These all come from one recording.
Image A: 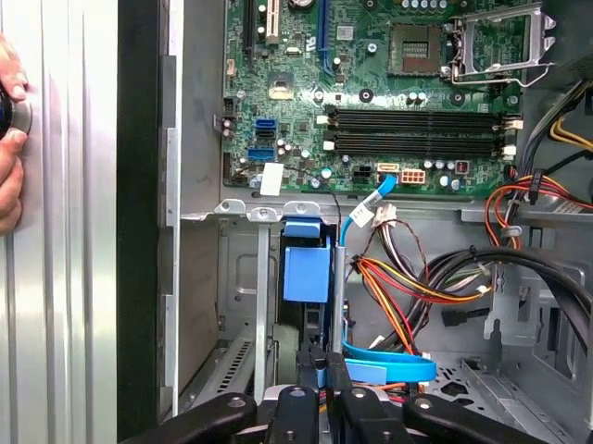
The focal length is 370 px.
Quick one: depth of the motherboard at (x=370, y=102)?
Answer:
304 millimetres
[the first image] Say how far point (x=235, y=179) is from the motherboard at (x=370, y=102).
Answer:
129 millimetres
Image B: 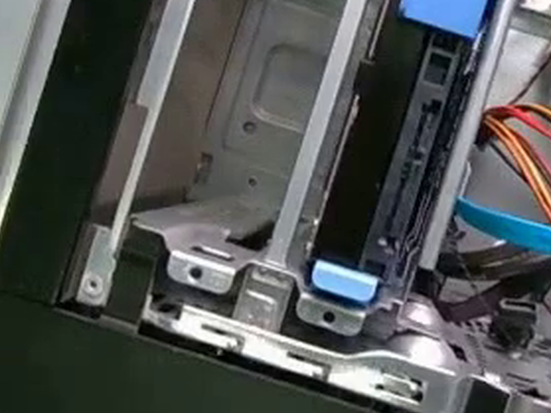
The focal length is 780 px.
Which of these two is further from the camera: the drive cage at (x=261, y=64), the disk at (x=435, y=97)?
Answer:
The drive cage
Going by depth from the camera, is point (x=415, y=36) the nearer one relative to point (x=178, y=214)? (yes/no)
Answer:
Yes
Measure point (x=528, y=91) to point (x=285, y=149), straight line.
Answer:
112 millimetres
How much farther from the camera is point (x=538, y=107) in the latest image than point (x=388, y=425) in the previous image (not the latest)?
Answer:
186 millimetres
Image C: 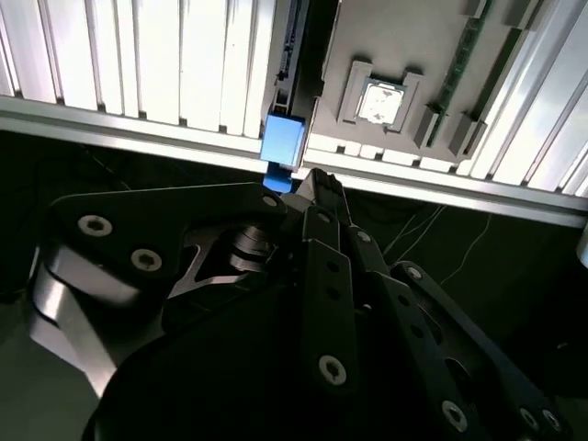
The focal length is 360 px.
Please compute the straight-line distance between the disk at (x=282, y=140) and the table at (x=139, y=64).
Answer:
213 millimetres
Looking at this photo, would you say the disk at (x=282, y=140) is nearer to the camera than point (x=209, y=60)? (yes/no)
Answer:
Yes
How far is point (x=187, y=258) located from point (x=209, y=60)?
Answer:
279 millimetres
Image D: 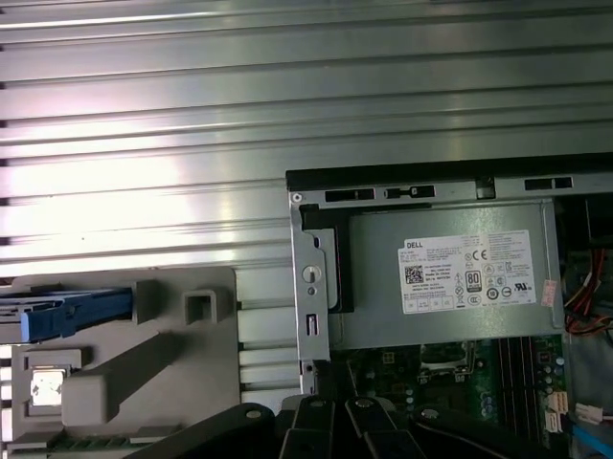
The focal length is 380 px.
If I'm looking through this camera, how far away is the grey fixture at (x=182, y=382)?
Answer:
361 millimetres
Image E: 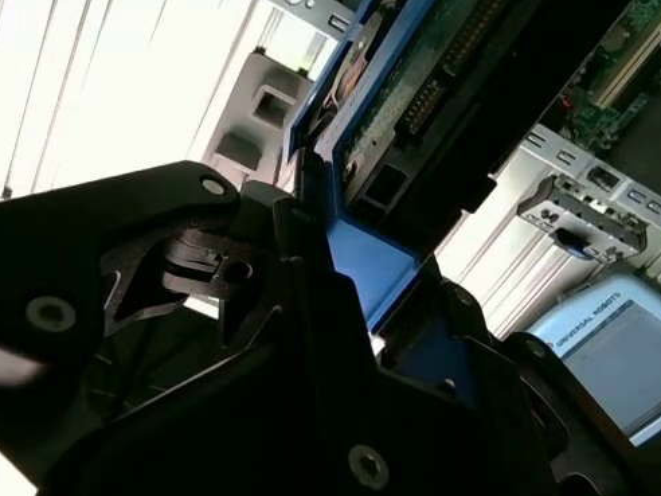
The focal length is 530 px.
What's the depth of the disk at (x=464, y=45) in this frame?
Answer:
118 millimetres
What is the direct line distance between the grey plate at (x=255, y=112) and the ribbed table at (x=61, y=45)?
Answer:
176 millimetres
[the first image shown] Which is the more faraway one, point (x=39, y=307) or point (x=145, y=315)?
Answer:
Point (x=39, y=307)
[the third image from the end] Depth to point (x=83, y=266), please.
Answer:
69 millimetres
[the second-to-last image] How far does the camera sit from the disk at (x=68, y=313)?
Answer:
239 millimetres
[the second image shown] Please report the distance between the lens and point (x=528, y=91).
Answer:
335 millimetres
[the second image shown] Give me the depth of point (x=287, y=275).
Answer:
206 millimetres
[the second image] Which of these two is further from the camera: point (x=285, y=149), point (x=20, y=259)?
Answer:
Point (x=285, y=149)
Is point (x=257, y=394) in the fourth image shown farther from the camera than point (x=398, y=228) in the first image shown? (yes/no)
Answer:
Yes
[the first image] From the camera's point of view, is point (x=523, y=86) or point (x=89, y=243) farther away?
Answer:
Point (x=89, y=243)
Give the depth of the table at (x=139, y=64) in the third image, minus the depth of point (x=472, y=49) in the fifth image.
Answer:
213 millimetres
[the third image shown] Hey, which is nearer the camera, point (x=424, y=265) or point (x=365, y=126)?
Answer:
Point (x=365, y=126)
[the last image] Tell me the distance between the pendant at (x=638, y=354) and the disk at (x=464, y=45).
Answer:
567 millimetres
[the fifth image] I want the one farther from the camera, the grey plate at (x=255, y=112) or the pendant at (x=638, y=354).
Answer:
The pendant
